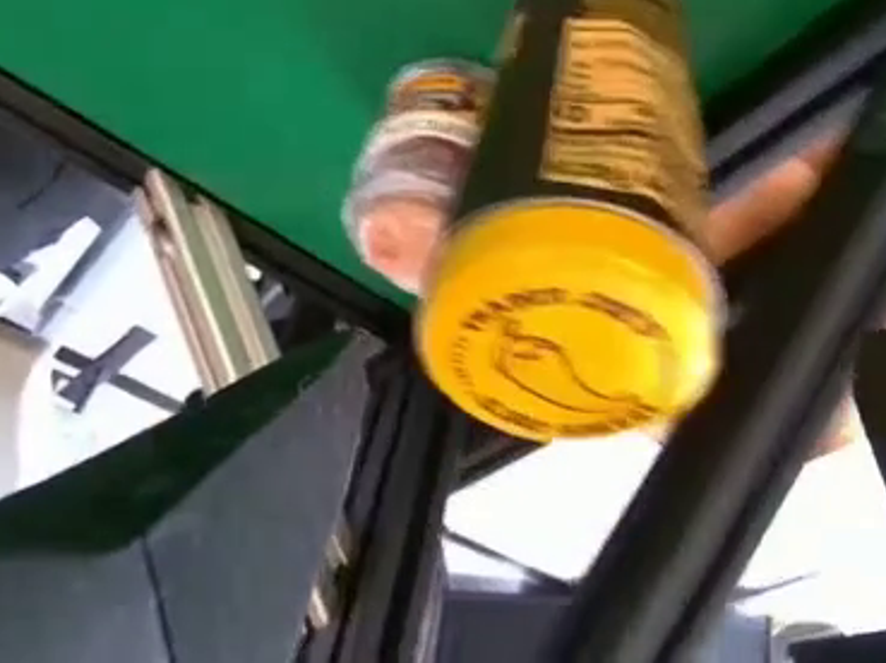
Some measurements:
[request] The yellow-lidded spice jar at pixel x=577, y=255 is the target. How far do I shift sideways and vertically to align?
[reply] 0.006 m left, 0.008 m up
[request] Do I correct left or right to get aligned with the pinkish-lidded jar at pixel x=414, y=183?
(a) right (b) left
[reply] (b) left
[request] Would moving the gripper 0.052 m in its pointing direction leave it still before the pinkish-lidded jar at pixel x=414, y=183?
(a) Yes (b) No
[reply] (a) Yes
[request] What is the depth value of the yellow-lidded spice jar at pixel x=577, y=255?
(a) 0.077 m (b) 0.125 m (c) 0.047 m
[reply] (b) 0.125 m
